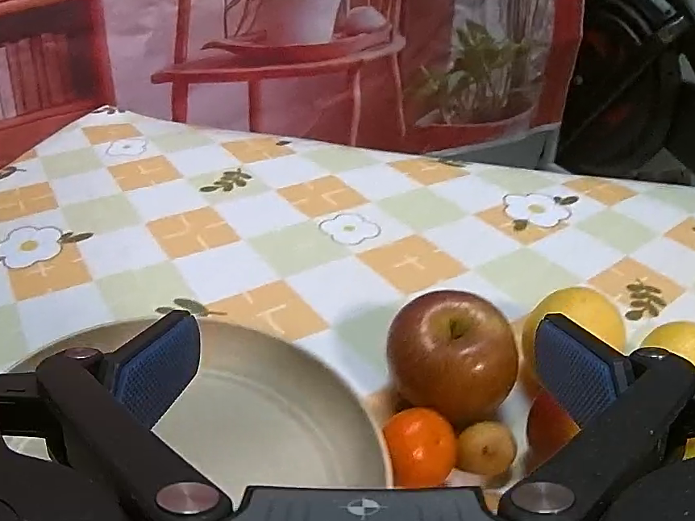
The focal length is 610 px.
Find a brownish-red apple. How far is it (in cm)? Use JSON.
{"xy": [451, 355], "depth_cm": 25.7}
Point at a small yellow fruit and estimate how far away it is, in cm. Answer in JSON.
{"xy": [485, 445], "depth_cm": 24.1}
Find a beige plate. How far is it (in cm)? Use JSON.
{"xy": [264, 408], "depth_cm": 27.4}
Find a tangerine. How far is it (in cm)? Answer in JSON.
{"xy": [418, 445], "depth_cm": 23.4}
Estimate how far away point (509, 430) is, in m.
0.276
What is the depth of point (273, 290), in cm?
37.0
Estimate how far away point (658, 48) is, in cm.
121.5
